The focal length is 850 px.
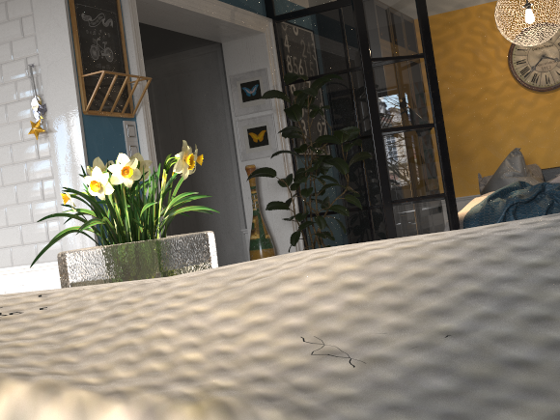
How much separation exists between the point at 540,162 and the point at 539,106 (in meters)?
0.59

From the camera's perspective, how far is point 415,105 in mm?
6676

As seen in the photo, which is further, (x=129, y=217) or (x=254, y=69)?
(x=254, y=69)

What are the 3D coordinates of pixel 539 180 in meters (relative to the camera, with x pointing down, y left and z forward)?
(-0.29, -2.48, 8.22)

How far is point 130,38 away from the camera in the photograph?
5299 mm

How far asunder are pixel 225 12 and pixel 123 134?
183 cm

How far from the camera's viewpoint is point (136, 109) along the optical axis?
5244mm

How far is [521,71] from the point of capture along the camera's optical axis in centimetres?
901

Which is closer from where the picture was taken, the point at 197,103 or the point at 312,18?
the point at 312,18

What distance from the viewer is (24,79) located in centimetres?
493

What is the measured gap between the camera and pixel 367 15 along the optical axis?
259 inches

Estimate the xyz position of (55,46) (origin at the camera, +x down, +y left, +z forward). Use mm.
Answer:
(-933, 1285, 4823)

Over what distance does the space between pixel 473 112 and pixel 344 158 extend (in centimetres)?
309

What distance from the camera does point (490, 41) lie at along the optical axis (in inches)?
361

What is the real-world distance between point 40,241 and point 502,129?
5.76 m

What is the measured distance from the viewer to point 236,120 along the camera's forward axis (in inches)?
289

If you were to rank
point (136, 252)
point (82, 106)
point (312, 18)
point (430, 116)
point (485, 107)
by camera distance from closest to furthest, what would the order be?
point (136, 252), point (82, 106), point (430, 116), point (312, 18), point (485, 107)

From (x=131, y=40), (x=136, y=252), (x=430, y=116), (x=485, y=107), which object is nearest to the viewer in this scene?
(x=136, y=252)

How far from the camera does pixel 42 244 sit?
194 inches

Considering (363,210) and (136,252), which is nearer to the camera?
(136,252)

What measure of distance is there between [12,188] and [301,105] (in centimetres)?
251

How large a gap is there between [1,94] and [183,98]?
10.1ft

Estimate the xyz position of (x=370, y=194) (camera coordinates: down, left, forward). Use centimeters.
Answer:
(-13, -74, 705)
